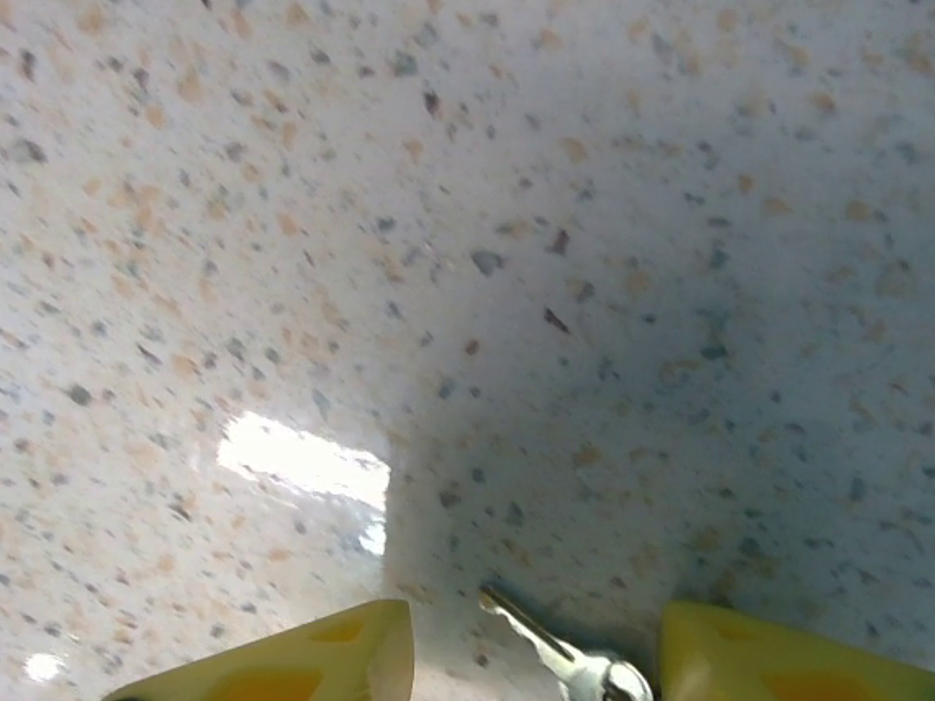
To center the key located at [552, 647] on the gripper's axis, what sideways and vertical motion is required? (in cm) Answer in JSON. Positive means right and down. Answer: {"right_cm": 0.3, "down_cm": 0.6}
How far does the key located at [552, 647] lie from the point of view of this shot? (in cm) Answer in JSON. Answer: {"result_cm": 9.7}
